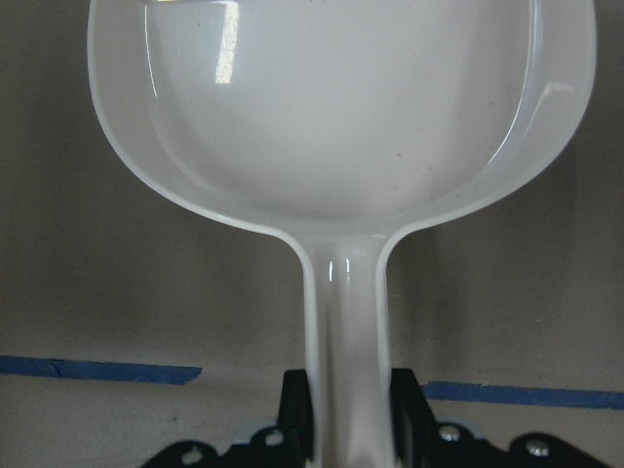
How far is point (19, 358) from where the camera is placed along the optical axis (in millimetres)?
246

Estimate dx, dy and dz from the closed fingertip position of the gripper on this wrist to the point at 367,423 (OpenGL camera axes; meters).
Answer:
(0.005, -0.003, 0.015)

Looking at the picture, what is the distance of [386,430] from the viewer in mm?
144

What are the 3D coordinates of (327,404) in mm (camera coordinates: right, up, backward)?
(4, -55, -146)

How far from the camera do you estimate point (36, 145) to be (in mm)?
247

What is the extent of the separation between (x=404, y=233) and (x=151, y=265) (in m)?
0.15

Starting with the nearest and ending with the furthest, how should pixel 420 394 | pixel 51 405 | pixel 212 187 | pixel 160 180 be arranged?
1. pixel 420 394
2. pixel 160 180
3. pixel 212 187
4. pixel 51 405

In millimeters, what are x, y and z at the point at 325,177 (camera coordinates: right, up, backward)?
(5, 27, -220)

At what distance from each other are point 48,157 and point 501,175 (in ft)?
0.76

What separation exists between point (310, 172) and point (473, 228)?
0.321ft

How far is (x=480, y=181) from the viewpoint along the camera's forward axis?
7.92 inches

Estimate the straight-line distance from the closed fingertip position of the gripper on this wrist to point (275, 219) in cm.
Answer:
7.9

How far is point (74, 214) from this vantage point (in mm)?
247

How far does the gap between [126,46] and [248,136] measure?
7.0 cm

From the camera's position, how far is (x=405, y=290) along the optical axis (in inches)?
9.80

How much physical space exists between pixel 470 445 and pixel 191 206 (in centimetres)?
12.6

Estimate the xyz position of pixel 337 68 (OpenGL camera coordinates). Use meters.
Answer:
(0.012, 0.081, -0.223)

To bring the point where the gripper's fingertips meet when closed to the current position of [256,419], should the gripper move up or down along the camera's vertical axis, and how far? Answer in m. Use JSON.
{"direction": "down", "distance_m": 0.044}

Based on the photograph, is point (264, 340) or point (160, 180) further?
point (264, 340)

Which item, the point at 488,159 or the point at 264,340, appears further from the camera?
the point at 264,340

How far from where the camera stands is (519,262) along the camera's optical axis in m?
0.25

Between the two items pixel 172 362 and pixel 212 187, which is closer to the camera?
pixel 212 187

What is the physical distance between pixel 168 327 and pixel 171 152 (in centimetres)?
9.5

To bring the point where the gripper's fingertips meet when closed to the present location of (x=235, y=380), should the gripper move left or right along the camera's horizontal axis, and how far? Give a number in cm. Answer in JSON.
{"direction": "left", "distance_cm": 5.5}

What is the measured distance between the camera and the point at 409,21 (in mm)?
219

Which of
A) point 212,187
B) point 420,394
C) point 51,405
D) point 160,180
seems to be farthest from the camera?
point 51,405

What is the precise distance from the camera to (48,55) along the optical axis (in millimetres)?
248
